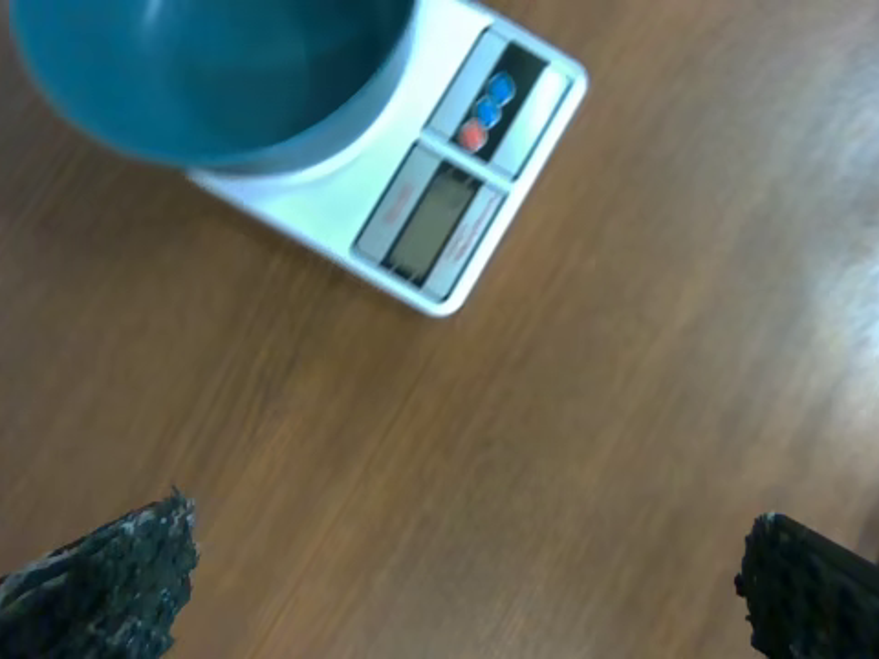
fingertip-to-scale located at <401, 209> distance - 9.2in
